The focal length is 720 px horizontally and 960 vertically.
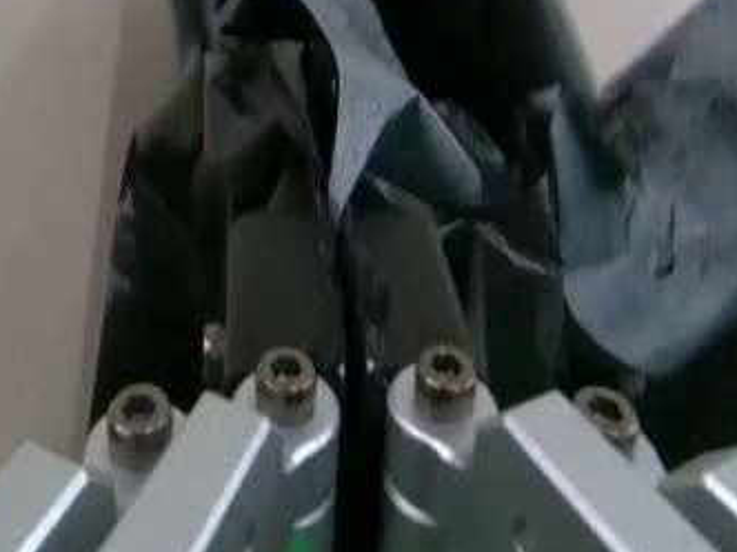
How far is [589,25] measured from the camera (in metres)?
0.491

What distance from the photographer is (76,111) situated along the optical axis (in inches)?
13.80

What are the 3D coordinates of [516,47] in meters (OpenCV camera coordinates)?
(0.078, -0.092, 0.394)

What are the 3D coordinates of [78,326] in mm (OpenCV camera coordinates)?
(-160, 22, 381)

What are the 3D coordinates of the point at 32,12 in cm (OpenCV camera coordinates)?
(-16.5, -9.7, 32.7)

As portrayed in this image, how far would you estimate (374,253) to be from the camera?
0.114 metres

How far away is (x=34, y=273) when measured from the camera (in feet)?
1.186

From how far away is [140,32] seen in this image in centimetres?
35.7

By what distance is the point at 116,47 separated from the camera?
35.3 centimetres

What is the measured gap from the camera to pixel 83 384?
388mm

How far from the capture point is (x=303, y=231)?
116 mm

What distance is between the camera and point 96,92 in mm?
353
